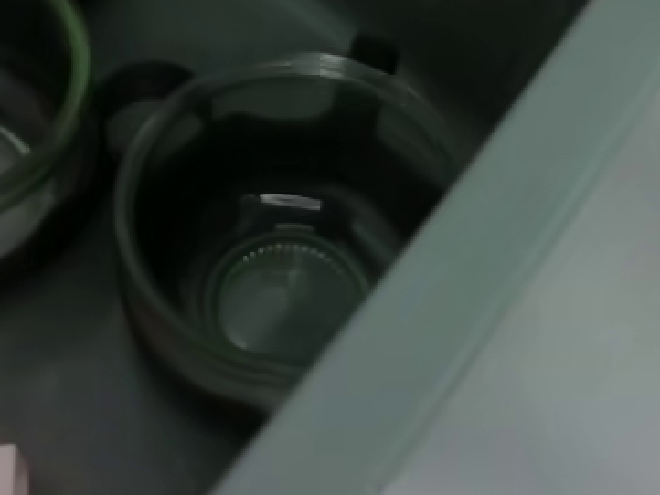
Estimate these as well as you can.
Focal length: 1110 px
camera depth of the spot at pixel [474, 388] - 25.9 cm.
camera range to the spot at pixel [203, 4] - 30.1 cm.
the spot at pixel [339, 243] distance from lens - 26.3 cm.
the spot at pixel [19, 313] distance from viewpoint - 25.8 cm.
